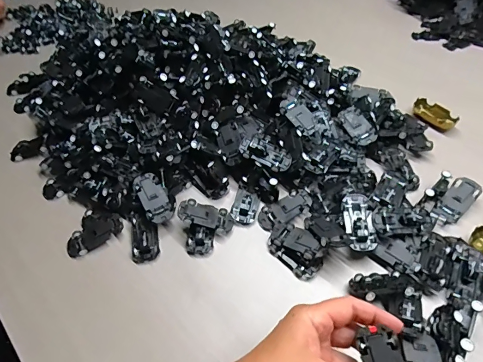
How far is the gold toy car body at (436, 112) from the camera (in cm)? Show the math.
Opposite edges: (414, 102), (453, 127)
Real size ≈ 6.8 cm
Size in pixels = sqrt((453 - 414)^2 + (127 - 102)^2) = 46 px
Focal length ≈ 370 px
Depth = focal length * real size / size in pixels = 370 * 6.8 / 46 = 54.7 cm
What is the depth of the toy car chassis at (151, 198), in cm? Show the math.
Opposite edges: (144, 173), (168, 221)
Real size ≈ 6.4 cm
Size in pixels = sqrt((168 - 144)^2 + (221 - 173)^2) = 54 px
Depth = focal length * real size / size in pixels = 370 * 6.4 / 54 = 43.9 cm
